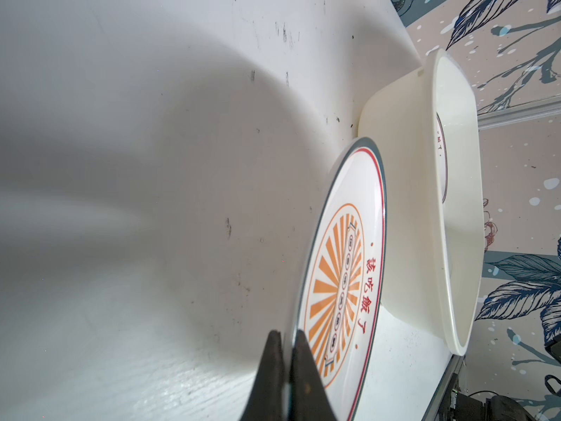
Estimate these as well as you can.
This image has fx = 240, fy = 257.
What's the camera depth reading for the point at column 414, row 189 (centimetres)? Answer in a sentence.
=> The camera's distance to the point at column 414, row 189 comes out to 22.4 cm.
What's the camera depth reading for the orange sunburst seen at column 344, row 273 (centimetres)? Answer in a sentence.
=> The camera's distance to the orange sunburst seen at column 344, row 273 comes out to 16.5 cm.
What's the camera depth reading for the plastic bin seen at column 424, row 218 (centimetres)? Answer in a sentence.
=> The camera's distance to the plastic bin seen at column 424, row 218 comes out to 21.9 cm.
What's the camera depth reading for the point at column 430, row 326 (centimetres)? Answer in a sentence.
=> The camera's distance to the point at column 430, row 326 comes out to 24.5 cm.
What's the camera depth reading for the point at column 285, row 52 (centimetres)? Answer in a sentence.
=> The camera's distance to the point at column 285, row 52 comes out to 20.1 cm.
